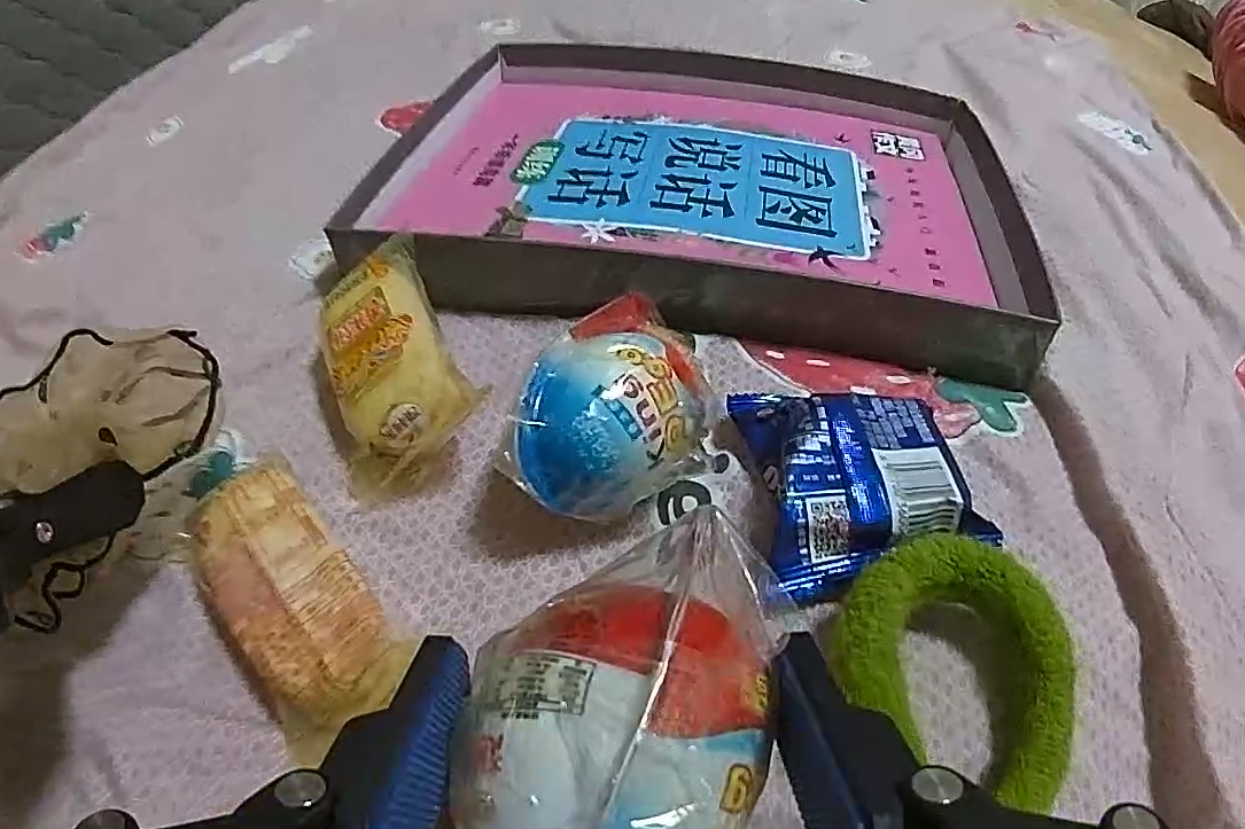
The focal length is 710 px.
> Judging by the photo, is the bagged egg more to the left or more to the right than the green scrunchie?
left
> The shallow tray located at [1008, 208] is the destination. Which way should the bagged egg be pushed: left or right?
right
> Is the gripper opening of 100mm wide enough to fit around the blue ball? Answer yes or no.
yes
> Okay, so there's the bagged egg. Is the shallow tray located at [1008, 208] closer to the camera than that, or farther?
farther
